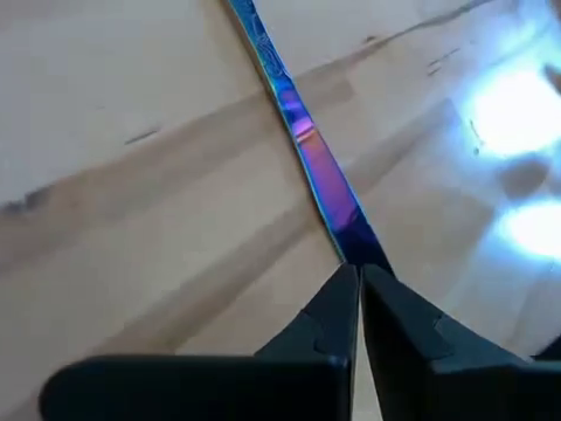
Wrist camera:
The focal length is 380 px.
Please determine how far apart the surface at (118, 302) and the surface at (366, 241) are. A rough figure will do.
I'd say 96 mm.
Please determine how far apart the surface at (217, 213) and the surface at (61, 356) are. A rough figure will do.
I'd say 56 mm.
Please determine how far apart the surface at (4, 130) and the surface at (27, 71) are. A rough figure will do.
I'd say 18 mm.
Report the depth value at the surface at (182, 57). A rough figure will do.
133 mm.
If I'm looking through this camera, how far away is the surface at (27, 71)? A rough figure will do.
The depth is 107 mm.
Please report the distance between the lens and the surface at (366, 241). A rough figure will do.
Estimated at 157 mm.
